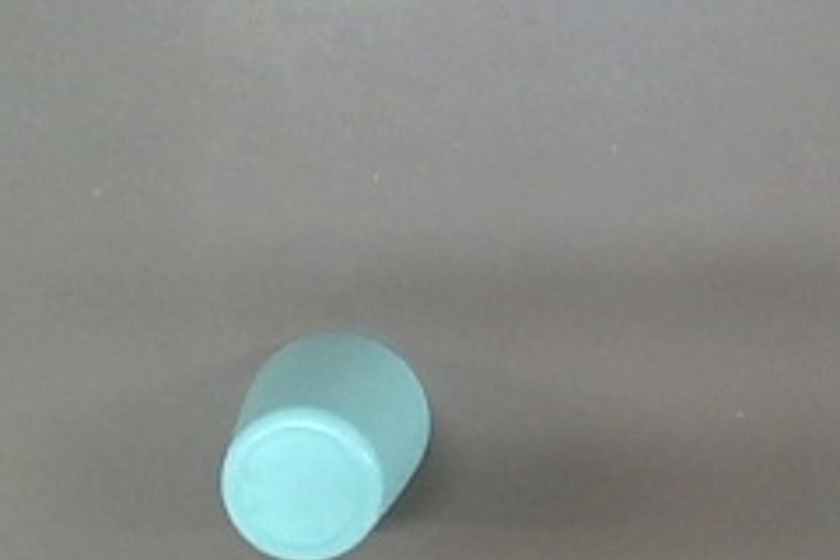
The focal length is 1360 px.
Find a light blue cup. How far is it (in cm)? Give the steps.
Location: (330, 432)
Edge pixels: (241, 407), (401, 486)
Size in the image = √((401 - 241)² + (486 - 407)²) = 178 px
Real size ≈ 6.3 cm
Depth = focal length · real size / size in the image = 1360 · 6.3 / 178 = 48.1 cm
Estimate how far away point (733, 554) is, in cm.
55.6
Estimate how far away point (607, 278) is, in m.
0.539
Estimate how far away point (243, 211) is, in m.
0.537
